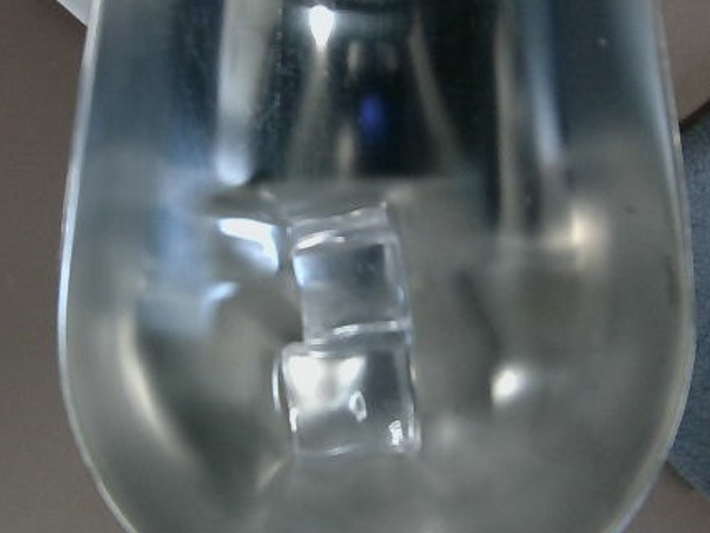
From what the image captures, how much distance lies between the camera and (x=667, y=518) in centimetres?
32.2

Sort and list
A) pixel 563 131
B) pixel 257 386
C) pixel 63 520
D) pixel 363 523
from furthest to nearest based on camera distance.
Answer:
pixel 63 520
pixel 563 131
pixel 257 386
pixel 363 523

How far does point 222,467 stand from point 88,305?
0.052 metres

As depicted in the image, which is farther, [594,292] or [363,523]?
[594,292]

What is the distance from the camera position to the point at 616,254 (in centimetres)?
21.3

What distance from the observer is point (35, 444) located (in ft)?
1.047

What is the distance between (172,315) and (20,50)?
0.134 m

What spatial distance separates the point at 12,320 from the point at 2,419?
48mm

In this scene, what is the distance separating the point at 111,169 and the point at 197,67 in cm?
3.8

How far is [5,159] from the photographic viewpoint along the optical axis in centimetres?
27.8

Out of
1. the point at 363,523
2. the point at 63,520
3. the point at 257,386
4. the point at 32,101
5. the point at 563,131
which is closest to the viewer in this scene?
the point at 363,523

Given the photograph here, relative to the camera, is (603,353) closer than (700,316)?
Yes

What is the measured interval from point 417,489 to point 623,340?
6.9 centimetres

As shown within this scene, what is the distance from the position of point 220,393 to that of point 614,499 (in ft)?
0.306

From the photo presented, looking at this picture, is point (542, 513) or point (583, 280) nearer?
point (542, 513)

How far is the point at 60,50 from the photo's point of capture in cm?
26.4

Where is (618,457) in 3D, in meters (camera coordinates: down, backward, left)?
(0.044, -0.182, -0.061)

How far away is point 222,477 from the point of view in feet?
0.561

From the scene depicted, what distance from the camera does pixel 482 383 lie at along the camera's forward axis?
198 mm

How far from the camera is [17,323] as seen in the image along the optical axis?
0.986ft

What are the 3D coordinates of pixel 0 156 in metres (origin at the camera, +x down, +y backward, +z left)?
(-0.041, -0.277, 0.132)

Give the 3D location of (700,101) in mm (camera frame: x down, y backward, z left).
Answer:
(-55, -266, -116)

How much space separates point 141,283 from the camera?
0.194 meters
